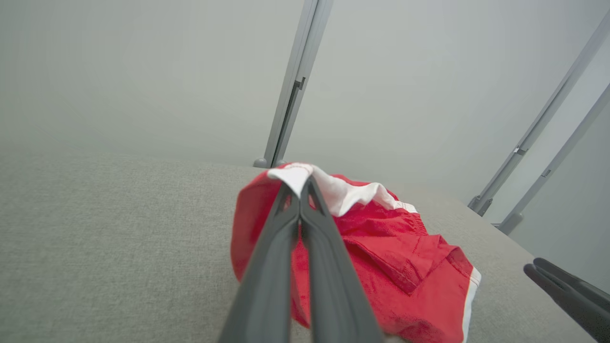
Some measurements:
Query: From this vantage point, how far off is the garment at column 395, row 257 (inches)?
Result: 8.2 in
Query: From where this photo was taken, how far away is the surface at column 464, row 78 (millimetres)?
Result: 767 mm
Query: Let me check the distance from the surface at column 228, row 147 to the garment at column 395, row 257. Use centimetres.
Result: 55.8 cm
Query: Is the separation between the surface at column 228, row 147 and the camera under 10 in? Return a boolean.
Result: False
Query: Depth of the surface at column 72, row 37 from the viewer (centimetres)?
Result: 44.5 cm
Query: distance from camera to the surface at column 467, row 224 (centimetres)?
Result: 45.8 cm
